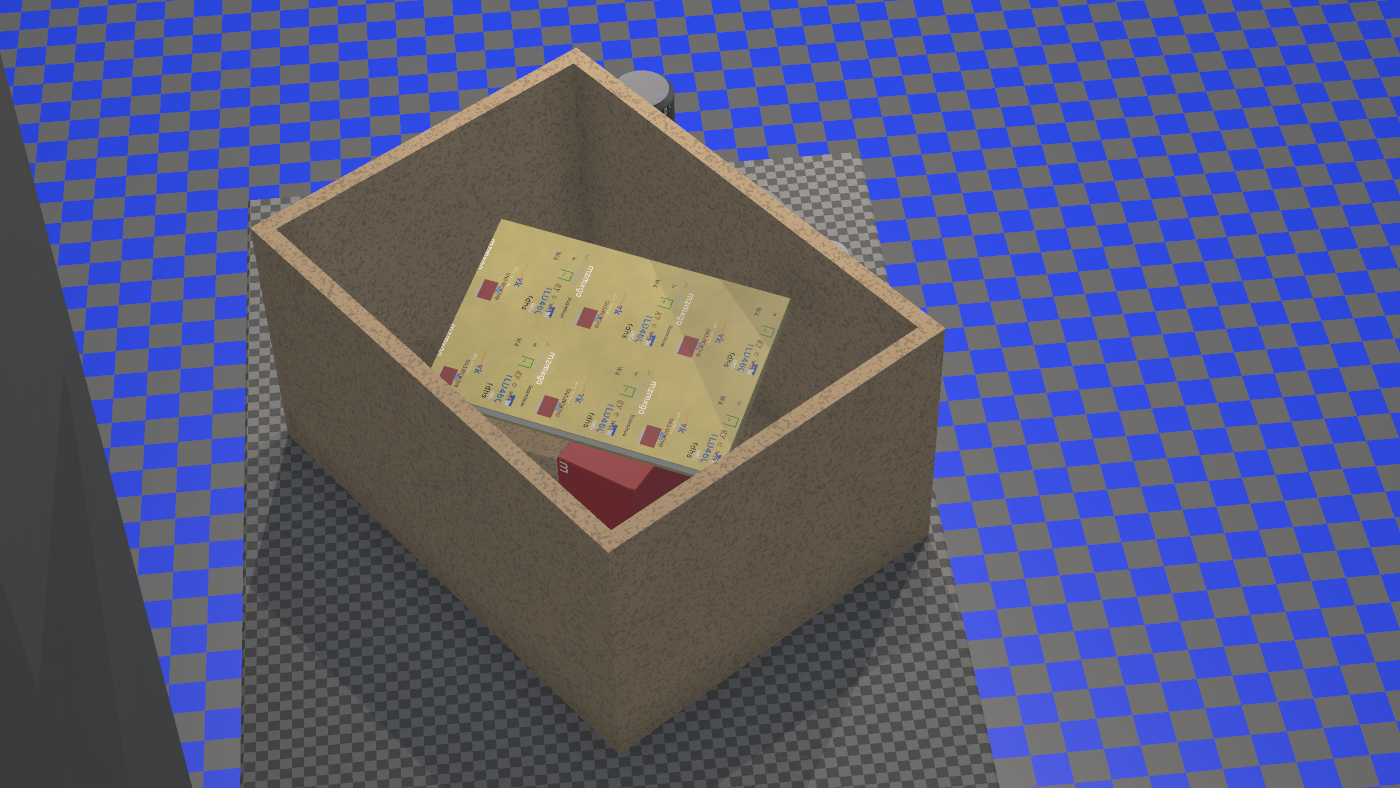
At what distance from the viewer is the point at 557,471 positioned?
2026mm

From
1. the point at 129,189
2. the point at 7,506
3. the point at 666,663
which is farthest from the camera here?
the point at 129,189

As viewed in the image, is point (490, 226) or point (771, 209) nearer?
point (771, 209)

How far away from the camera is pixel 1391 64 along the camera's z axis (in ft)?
12.096

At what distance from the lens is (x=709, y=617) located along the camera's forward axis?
5.998 feet

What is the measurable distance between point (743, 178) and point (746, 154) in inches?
65.14

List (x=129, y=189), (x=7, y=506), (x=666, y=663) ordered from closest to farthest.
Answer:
(x=666, y=663)
(x=7, y=506)
(x=129, y=189)

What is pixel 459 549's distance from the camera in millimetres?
1894

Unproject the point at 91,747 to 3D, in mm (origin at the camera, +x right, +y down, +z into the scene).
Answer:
(-517, 300, 2262)

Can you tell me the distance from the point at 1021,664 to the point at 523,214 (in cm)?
112.7

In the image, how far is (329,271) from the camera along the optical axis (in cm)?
196.2

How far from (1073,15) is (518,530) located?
2173 mm

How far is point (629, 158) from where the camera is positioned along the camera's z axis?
2.024 metres

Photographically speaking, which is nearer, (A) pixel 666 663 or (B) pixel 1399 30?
(A) pixel 666 663

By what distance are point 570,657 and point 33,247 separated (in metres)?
0.655

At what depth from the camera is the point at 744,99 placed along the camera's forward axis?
3650mm

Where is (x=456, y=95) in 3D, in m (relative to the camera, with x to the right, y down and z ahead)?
(-0.335, -0.411, 3.662)

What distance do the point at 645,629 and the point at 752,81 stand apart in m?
1.990

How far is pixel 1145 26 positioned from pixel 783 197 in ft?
5.411

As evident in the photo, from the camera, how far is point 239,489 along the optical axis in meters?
3.178

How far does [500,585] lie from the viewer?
186.7 cm

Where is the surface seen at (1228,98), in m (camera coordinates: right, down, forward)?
(0.723, -0.404, 3.642)

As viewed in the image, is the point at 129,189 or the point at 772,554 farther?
the point at 129,189
